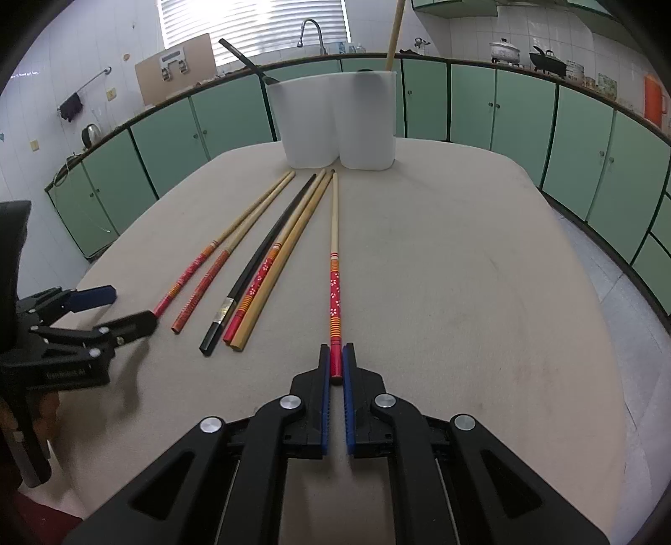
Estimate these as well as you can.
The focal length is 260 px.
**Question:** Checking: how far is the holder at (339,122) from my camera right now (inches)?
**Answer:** The camera is 9.8 in from the holder at (339,122).

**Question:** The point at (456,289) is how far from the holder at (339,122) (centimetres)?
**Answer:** Approximately 22.4 cm.

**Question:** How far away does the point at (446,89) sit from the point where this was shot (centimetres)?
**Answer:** 140.7 cm from the camera.

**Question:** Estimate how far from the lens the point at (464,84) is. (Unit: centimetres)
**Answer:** Roughly 124.2 cm from the viewpoint.

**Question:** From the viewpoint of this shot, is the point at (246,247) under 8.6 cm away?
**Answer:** no

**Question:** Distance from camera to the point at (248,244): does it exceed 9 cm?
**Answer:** yes

